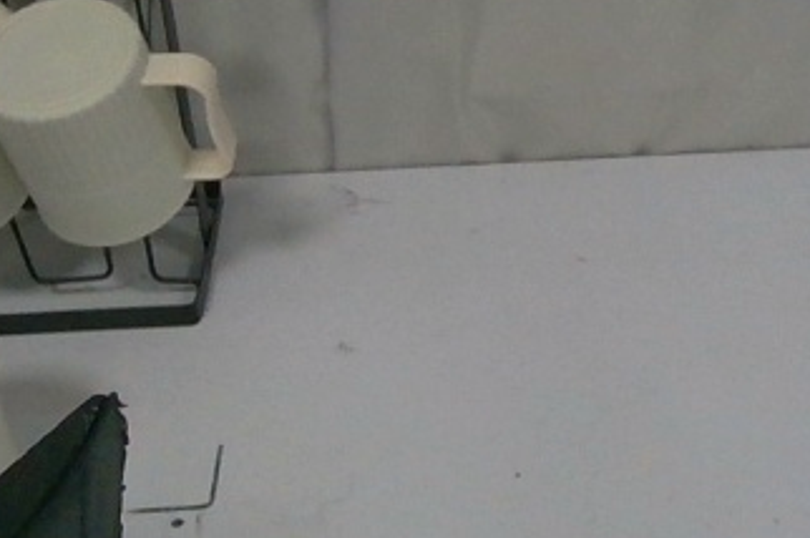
What does the cup @ (71, 89) measure across?
Answer:
About 92 millimeters.
From where this photo was taken, how far away is the cup @ (71, 89)?
Answer:
About 422 millimeters.
